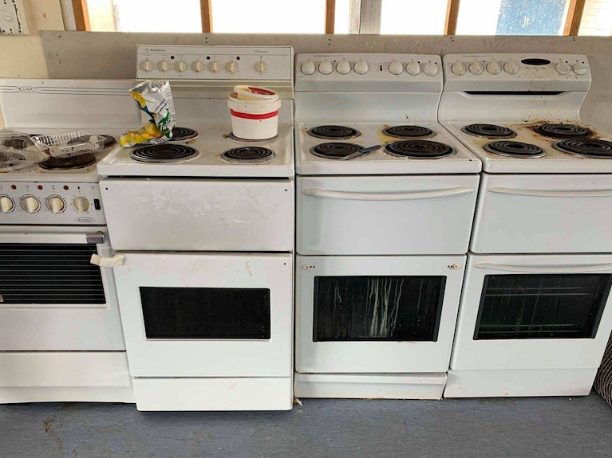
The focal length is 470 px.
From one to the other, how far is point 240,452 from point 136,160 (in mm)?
977

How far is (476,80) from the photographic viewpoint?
5.87ft

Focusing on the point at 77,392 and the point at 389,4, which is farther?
the point at 389,4

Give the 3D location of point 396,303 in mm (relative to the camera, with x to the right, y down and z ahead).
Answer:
(299, 249, 1572)

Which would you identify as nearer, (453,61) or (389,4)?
(453,61)

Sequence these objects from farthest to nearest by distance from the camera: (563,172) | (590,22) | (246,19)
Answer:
(246,19) > (590,22) > (563,172)

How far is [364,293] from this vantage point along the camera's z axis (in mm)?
1555

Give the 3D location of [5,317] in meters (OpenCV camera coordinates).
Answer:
(-0.95, 0.28, 1.48)

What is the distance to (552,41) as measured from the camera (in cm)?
188

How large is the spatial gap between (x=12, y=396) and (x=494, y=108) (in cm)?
207

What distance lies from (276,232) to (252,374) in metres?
0.53

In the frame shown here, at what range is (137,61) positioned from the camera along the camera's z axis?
1.71 m

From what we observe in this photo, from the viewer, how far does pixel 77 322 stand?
1495 millimetres

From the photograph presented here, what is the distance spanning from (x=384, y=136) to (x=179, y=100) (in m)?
0.77

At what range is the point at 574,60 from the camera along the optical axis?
184cm

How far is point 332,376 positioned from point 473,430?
51 cm

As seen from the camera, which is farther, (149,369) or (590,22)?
(590,22)

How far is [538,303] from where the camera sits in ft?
5.23

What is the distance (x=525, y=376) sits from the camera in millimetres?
1718

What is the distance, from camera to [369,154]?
1.46 meters

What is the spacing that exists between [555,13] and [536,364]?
1866 millimetres

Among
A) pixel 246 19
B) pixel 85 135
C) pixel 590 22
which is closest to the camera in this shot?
pixel 85 135

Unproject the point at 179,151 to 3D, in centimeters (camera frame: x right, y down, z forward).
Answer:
(-38, -23, 141)
